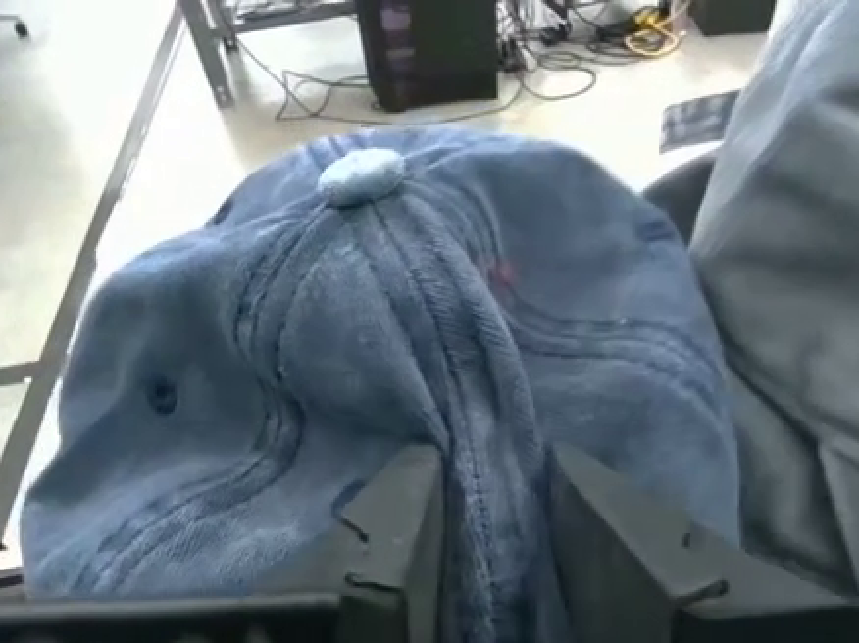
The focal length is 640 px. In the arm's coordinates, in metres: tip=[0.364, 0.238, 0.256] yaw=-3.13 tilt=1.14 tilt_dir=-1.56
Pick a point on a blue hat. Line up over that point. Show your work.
Blue hat: at (381, 373)
Spot straight below the gripper: (503, 470)
Offset right in the image ≈ -0.021 m
Offset up in the image ≈ 0.010 m
Image right, in the arm's axes = (cos(yaw), sin(yaw)) = (cos(-3.13), sin(-3.13)) = (-1.000, -0.012)
Image up, in the arm's axes = (-sin(yaw), cos(yaw)) = (0.012, -1.000)
Move = offset right × image right + offset up × image up = -0.021 × (-1.000, -0.012) + 0.010 × (0.012, -1.000) = (0.021, -0.010) m
Goal = tip + move = (0.364, 0.238) + (0.021, -0.010) = (0.385, 0.228) m
Distance to move = √(0.021² + (-0.010)²) = 0.023 m
Already lined up (within 0.02 m)? 0.023 ≥ 0.02, so no
